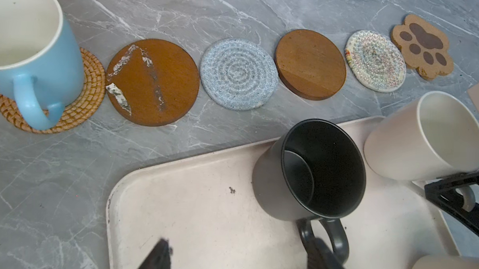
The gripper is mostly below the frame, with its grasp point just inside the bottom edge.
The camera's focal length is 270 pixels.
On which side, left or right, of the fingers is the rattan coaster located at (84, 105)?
left

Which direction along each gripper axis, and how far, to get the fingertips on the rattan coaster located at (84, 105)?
17.3 cm left, then 5.0 cm down, then 20.9 cm forward.

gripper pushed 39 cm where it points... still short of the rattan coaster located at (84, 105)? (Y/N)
N.

